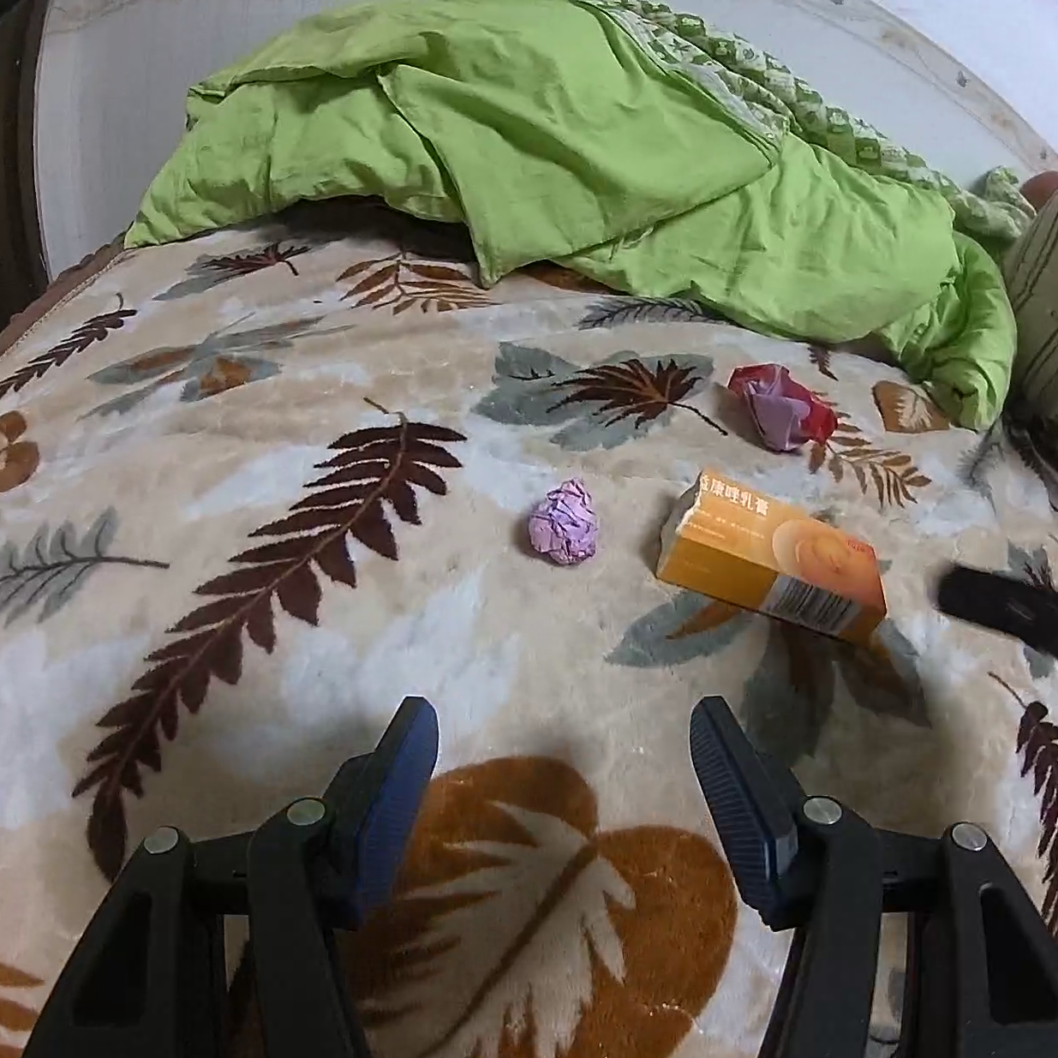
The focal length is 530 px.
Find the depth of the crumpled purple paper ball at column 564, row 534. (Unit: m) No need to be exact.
approximately 0.20 m
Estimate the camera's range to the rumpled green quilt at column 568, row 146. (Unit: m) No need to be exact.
approximately 0.33 m
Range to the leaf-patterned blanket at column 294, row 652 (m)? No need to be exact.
approximately 0.16 m
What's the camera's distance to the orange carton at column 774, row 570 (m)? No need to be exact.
approximately 0.20 m
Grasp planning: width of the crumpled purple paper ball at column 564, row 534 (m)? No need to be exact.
approximately 0.03 m
